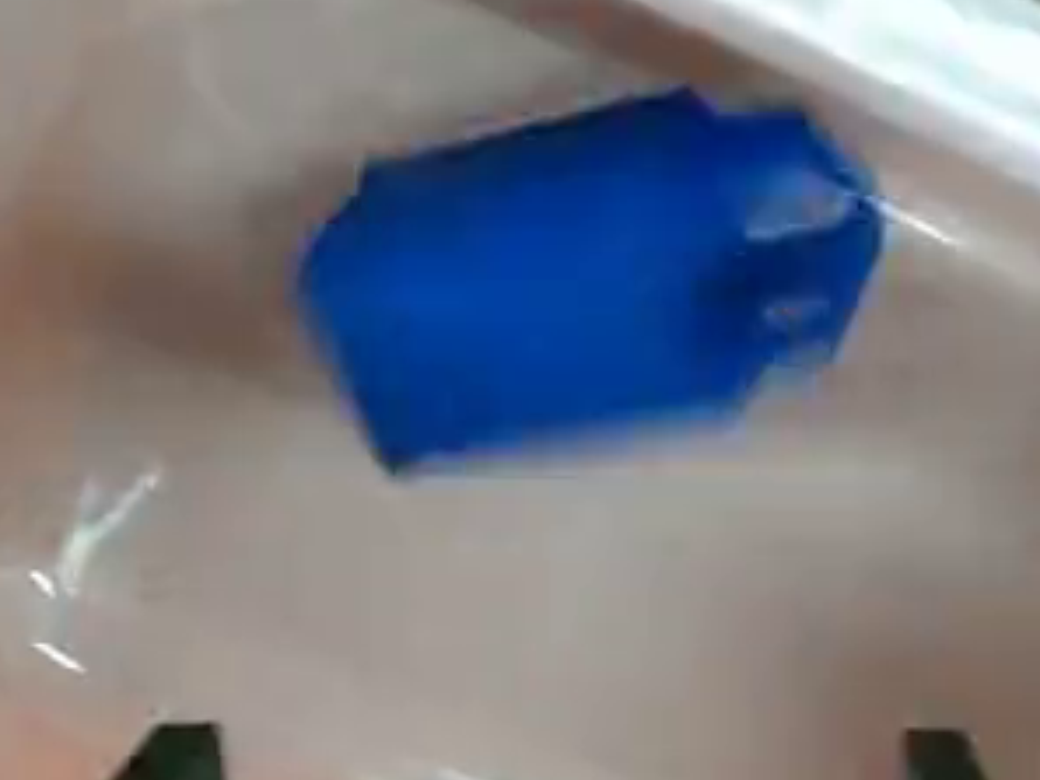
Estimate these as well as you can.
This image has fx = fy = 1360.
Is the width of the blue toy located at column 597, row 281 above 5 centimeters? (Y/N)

Y

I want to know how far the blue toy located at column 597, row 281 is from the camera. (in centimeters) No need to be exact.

25 centimeters from the camera.

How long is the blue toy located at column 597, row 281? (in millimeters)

Around 111 millimeters long.

